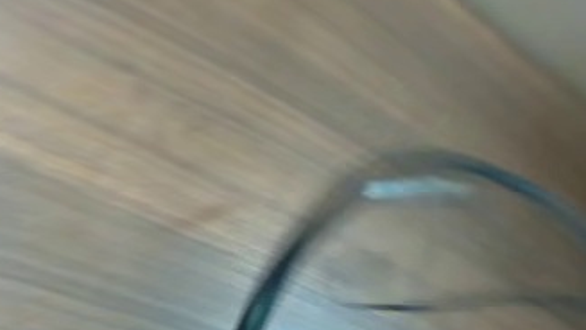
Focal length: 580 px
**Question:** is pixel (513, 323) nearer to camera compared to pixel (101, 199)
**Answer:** no

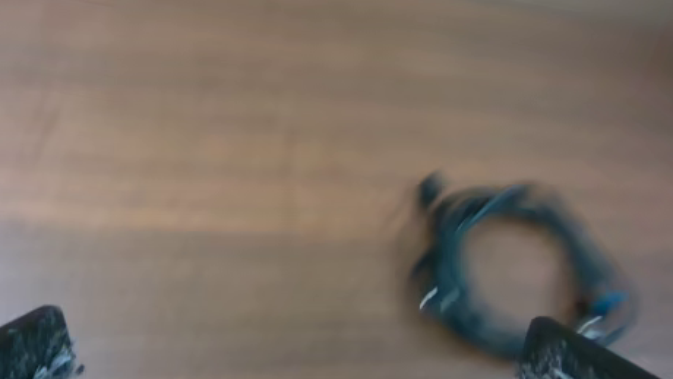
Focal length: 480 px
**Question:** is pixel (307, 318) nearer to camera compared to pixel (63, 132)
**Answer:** yes

